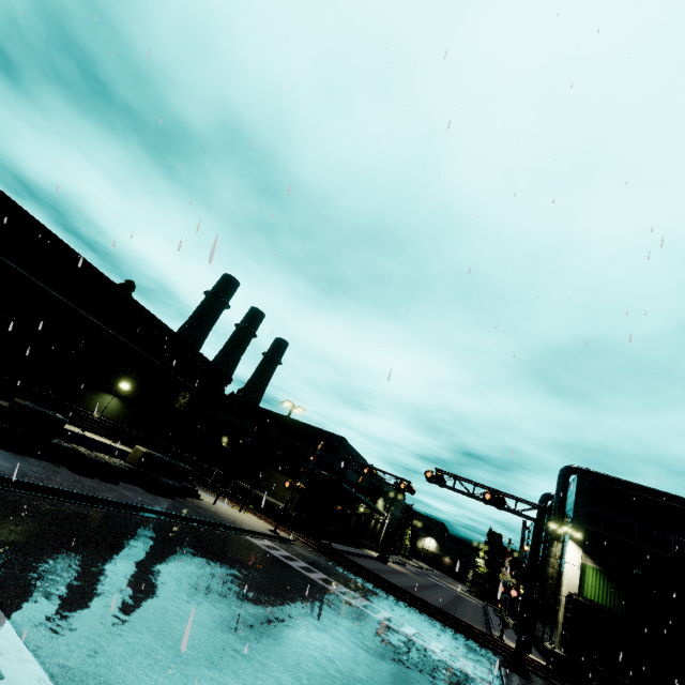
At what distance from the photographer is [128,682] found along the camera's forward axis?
550 centimetres

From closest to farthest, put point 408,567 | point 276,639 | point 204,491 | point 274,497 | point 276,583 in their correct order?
1. point 276,639
2. point 276,583
3. point 204,491
4. point 274,497
5. point 408,567

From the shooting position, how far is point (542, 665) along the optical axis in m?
24.3

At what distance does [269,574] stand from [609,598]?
93.5ft

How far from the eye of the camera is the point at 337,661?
9.93m

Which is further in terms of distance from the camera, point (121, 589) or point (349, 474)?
point (349, 474)

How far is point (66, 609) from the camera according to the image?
257 inches

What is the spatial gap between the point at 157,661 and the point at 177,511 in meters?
12.9

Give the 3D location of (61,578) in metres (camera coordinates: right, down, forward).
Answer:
(-6.10, 5.12, 7.43)

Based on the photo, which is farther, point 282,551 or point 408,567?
point 408,567

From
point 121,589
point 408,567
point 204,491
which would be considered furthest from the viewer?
point 408,567

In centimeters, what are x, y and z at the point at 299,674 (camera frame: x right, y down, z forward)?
(-104, 797, 821)

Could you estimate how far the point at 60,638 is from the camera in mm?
5719

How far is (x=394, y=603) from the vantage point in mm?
23219

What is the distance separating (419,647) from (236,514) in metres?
15.9

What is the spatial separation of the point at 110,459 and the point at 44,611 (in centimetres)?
1328

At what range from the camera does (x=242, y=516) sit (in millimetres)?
26859

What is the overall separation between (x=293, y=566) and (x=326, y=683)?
12.1 meters

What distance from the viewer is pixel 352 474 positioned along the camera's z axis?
46594mm

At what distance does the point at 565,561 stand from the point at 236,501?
30.0m

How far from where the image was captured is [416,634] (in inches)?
697

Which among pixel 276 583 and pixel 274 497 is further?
pixel 274 497

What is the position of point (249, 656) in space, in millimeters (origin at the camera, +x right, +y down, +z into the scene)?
(-2152, 7302, 7961)
